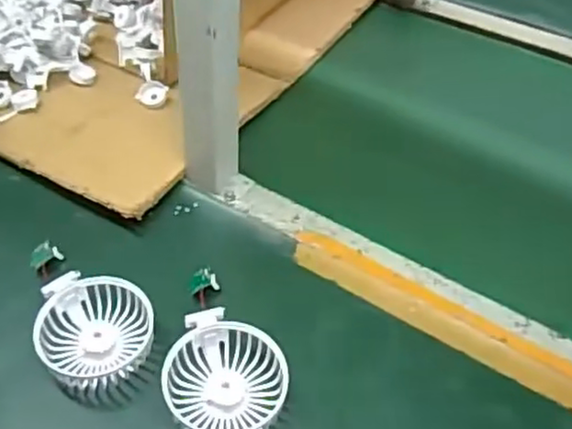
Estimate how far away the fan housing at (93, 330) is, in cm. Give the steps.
Opposite edges: (32, 330), (154, 330)
True size ≈ 9.7 cm
Size in pixels = 154 − 32 = 122 px
Focal length ≈ 670 px
Depth = focal length × true size ÷ size in pixels = 670 × 9.7 ÷ 122 = 53.3 cm
